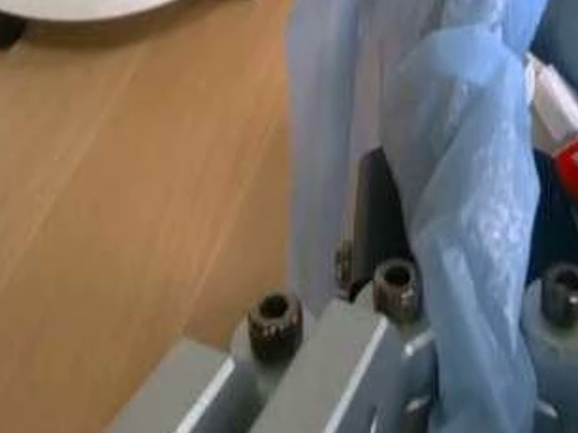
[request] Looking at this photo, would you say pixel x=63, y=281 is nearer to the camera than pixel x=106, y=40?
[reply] yes
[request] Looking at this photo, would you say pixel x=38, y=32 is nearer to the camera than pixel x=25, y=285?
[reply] no
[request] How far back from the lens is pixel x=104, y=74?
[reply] roughly 60.0 centimeters
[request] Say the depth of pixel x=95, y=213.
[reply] roughly 55.1 centimeters
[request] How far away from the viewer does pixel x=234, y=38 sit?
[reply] roughly 60.9 centimeters
